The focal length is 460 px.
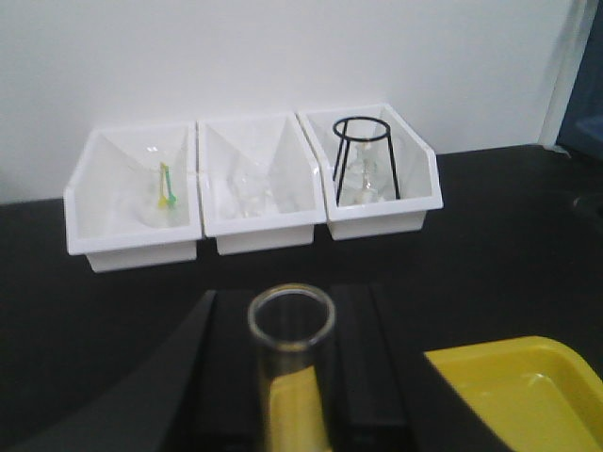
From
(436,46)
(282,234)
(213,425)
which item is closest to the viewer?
(213,425)

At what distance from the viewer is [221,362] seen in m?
0.089

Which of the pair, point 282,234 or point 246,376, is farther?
point 282,234

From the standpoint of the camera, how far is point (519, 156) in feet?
2.755

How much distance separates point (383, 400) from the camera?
0.257ft

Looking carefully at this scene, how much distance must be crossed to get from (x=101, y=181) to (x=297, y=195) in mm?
276

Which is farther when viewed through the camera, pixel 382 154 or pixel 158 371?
pixel 382 154

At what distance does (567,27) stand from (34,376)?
0.902 m

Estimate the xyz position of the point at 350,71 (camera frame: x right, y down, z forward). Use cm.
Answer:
(9.3, -21.5, 74.0)

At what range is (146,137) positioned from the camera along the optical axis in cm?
72.3

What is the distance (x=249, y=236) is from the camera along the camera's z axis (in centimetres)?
61.1

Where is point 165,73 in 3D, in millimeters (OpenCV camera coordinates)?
(-188, -196, 688)

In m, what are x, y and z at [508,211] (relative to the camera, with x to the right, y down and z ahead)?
(0.323, 0.008, 0.701)

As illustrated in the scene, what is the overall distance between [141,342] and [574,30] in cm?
80.5

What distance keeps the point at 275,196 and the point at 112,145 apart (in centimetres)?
26.2

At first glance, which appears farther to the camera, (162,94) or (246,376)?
(162,94)

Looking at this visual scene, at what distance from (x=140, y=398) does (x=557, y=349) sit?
1.583 feet

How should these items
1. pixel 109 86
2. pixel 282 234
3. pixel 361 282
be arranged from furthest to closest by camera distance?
pixel 109 86, pixel 282 234, pixel 361 282

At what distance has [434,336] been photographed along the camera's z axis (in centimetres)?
50.7

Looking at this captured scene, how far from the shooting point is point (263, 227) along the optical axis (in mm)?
586

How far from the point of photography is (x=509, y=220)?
2.240ft

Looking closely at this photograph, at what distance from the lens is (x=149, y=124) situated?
28.60 inches

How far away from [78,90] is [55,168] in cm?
13.7
